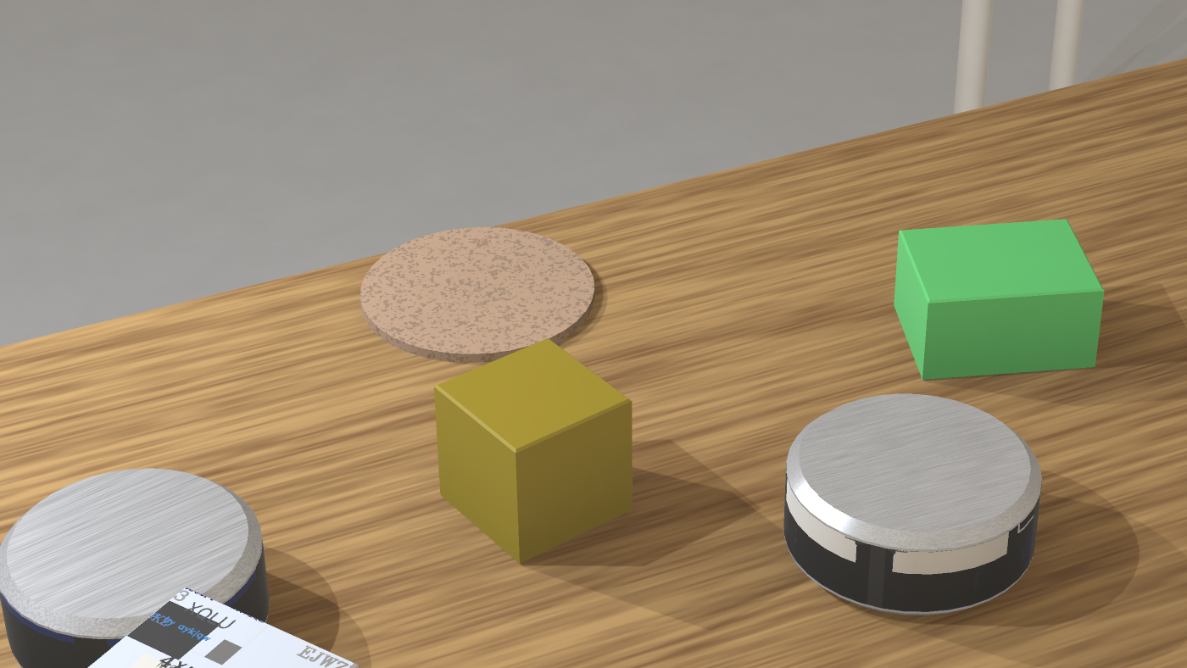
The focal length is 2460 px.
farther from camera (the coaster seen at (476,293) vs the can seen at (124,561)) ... the coaster
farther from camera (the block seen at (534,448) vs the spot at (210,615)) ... the block seen at (534,448)
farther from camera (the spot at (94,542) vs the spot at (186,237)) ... the spot at (186,237)
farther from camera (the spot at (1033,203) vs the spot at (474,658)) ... the spot at (1033,203)
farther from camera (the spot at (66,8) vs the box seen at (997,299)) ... the spot at (66,8)
